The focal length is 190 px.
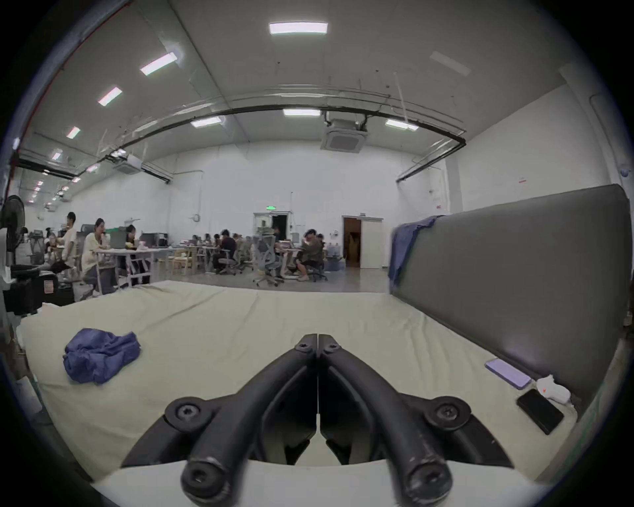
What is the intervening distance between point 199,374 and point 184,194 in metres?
9.283

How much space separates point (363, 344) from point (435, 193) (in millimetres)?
8728

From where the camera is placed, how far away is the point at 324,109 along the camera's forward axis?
10.350 ft

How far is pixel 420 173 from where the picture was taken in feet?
24.142

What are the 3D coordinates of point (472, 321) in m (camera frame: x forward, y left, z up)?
(0.512, -0.583, -0.253)

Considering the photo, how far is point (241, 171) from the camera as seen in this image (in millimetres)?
7072

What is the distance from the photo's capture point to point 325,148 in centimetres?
421.3

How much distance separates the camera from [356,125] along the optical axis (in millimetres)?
3445

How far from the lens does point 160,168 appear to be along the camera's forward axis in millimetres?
6406

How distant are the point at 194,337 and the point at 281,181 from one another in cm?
743.8

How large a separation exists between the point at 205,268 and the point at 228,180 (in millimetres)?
4212

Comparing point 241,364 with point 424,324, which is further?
point 424,324

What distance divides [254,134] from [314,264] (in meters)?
6.089

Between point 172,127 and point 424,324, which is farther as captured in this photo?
point 172,127

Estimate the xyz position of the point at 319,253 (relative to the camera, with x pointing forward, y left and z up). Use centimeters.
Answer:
(458.1, -5.9, -0.8)

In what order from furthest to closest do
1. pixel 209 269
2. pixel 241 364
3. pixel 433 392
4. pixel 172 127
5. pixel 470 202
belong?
1. pixel 470 202
2. pixel 209 269
3. pixel 172 127
4. pixel 241 364
5. pixel 433 392

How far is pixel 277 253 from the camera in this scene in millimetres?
4237

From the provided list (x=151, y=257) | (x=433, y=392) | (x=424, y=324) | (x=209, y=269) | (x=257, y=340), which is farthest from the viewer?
(x=209, y=269)

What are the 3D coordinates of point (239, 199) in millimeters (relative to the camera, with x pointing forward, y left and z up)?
(7117, 3191, 2216)

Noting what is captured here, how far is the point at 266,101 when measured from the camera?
14.580 feet

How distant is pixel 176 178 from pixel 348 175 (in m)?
8.072

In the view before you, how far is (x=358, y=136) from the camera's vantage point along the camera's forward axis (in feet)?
11.889
